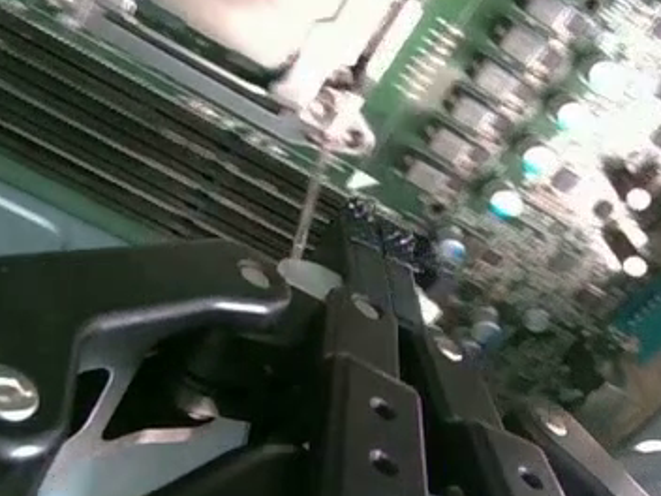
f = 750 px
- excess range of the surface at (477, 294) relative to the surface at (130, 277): 0.138 meters
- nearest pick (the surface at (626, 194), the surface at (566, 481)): the surface at (566, 481)
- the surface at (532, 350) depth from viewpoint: 0.245 meters
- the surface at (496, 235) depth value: 0.224 meters
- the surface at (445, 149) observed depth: 0.204 meters
